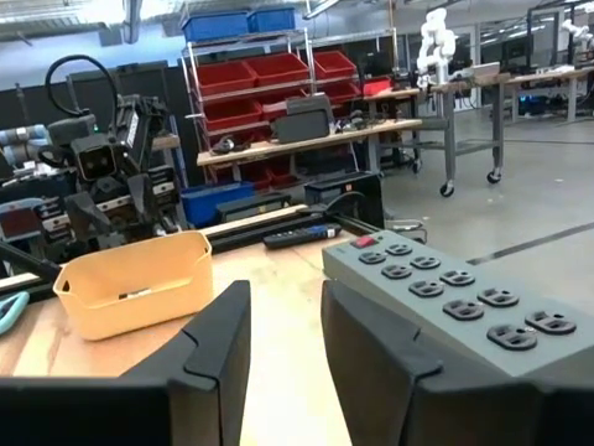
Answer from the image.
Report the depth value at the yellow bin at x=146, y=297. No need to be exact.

Approx. 0.49 m.

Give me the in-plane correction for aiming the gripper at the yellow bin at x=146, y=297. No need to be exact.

0.14 m to the left, then 0.20 m down.

